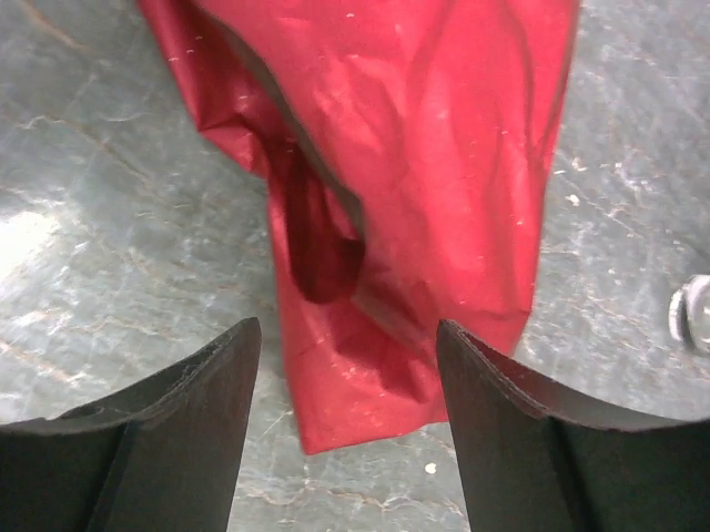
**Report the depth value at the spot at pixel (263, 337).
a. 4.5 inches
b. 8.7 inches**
b. 8.7 inches

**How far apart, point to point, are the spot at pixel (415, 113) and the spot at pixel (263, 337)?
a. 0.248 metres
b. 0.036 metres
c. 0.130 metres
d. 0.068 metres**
c. 0.130 metres

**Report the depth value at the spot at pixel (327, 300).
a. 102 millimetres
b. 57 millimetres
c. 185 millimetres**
c. 185 millimetres

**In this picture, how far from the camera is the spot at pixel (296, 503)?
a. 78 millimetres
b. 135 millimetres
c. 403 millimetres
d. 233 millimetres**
d. 233 millimetres

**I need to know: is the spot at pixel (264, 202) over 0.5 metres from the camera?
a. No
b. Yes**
a. No

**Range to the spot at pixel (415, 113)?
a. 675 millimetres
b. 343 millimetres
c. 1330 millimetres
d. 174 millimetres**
d. 174 millimetres

